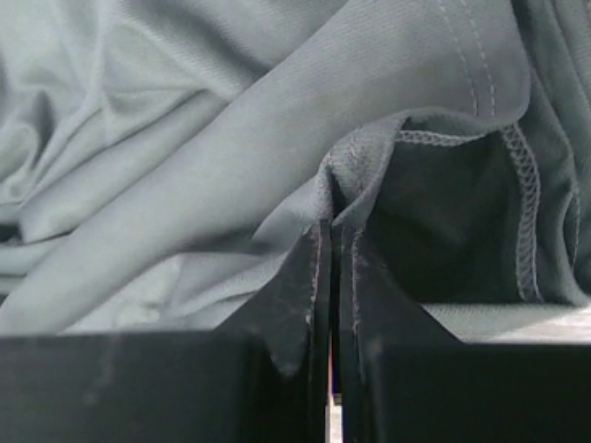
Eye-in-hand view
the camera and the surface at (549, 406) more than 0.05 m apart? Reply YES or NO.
NO.
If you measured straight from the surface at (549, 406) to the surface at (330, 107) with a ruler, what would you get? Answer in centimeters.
17.3
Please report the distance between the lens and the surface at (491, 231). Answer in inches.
7.1
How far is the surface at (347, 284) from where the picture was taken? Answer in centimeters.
10.5
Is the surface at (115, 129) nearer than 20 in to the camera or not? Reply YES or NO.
YES.
